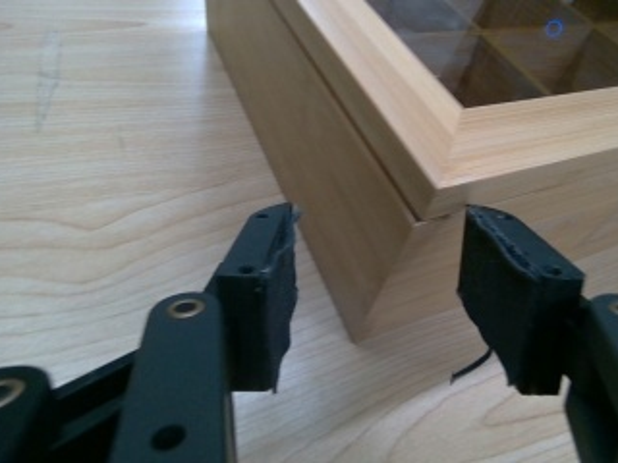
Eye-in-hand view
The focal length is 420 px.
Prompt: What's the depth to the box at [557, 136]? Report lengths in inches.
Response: The box at [557, 136] sits about 4.5 inches away.

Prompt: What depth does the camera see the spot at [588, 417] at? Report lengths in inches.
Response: 2.5 inches or so.

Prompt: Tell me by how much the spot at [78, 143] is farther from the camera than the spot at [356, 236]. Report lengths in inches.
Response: The spot at [78, 143] is 2.6 inches farther back.

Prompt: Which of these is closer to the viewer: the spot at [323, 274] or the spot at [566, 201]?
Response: The spot at [566, 201].

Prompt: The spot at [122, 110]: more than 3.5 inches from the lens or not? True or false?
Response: True.

